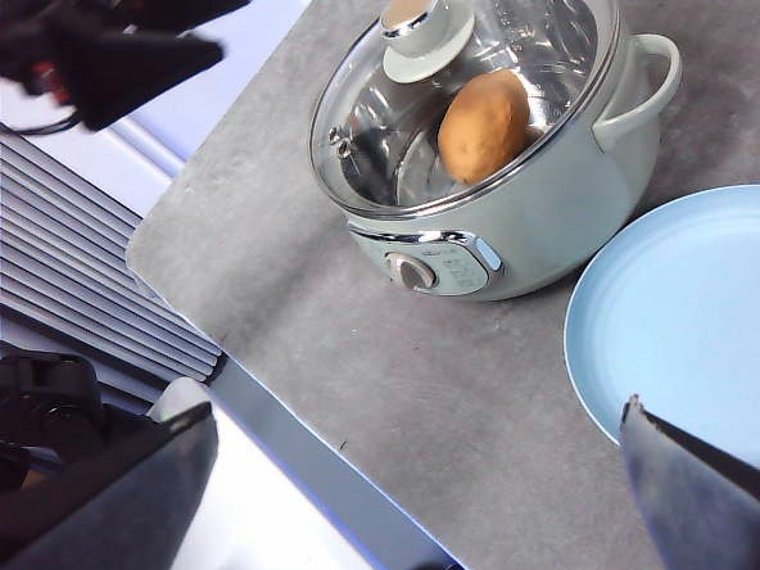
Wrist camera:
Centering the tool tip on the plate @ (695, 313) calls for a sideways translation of 18 cm right.
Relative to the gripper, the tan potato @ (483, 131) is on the right.
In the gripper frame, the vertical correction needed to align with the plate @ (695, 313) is 7 cm down.
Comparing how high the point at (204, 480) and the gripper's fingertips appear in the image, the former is lower.
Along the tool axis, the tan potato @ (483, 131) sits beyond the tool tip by 33 cm.
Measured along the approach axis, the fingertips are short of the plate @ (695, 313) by 24 cm.
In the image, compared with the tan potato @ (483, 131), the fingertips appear lower.
